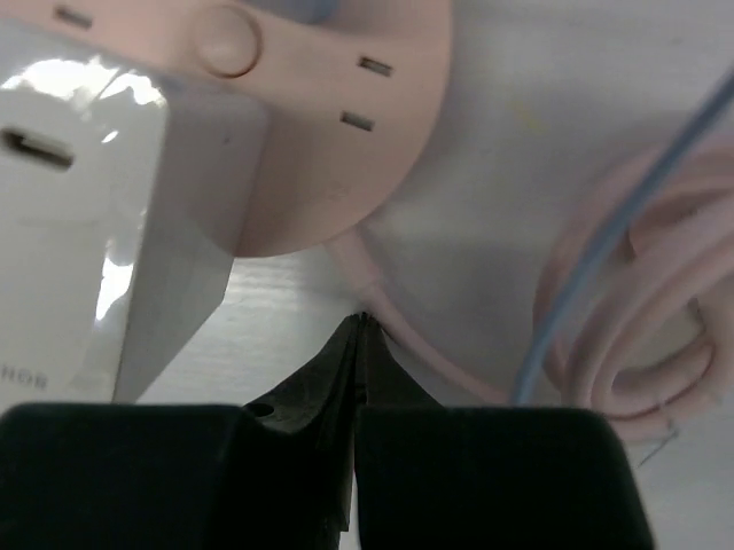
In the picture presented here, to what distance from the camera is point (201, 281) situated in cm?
9.2

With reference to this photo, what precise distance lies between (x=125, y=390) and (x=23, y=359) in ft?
0.04

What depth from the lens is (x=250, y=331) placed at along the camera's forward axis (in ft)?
0.49

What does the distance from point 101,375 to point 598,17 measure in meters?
0.14

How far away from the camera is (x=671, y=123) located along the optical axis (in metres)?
0.13

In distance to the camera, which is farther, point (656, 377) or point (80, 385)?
point (656, 377)

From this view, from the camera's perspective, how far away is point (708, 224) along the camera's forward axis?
0.12 metres

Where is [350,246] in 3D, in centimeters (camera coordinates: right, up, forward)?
(-0.8, 0.8, 13.3)

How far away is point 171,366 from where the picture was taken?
6.11 inches

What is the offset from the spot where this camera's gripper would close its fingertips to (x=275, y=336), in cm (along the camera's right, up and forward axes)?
(-2.8, -0.3, 0.2)

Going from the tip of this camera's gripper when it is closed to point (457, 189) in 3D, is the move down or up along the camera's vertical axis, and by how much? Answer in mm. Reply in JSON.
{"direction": "up", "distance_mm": 44}

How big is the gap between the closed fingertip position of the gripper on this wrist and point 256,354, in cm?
3.7

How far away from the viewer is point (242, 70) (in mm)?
99

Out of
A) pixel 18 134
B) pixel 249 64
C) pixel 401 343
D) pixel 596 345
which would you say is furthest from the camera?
pixel 401 343

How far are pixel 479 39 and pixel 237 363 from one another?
0.415ft

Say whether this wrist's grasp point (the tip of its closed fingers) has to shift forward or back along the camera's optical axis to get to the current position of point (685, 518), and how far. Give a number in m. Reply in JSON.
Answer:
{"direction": "forward", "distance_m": 0.024}

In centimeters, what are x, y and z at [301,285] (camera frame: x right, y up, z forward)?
(-2.4, -0.4, 14.6)

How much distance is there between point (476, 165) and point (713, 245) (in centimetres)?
6.6

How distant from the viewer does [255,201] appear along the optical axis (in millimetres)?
111

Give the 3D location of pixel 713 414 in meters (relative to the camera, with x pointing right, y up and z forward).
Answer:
(0.121, -0.051, 0.159)

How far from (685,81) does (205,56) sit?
13.0 centimetres

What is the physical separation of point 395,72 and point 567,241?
75 millimetres

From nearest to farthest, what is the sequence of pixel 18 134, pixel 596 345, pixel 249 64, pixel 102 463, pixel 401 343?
pixel 102 463, pixel 18 134, pixel 249 64, pixel 596 345, pixel 401 343

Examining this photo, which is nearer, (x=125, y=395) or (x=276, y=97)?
(x=125, y=395)

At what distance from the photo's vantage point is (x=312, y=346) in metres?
0.15

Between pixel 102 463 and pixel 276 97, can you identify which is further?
pixel 276 97

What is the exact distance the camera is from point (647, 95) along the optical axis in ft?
0.42
